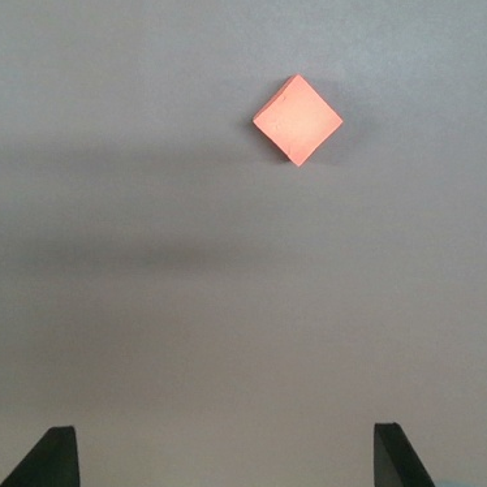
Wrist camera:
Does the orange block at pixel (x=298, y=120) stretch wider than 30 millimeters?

Yes

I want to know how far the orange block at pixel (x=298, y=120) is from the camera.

About 46.6 centimeters from the camera.

